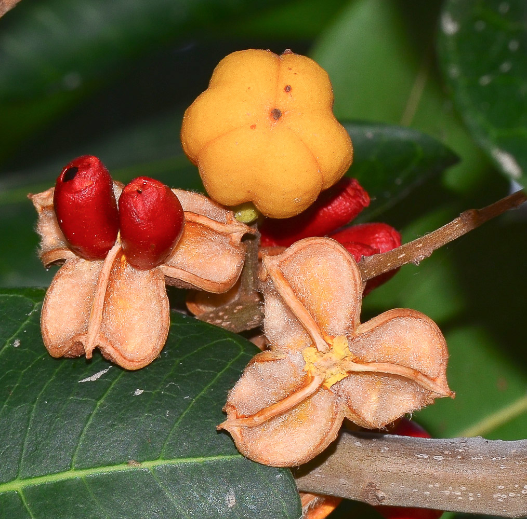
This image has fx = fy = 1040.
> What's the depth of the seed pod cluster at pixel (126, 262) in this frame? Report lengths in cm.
11.9
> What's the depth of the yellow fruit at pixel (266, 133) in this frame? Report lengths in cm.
11.2
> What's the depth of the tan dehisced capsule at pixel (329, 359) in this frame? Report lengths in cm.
11.4
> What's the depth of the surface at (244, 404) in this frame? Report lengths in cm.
11.4
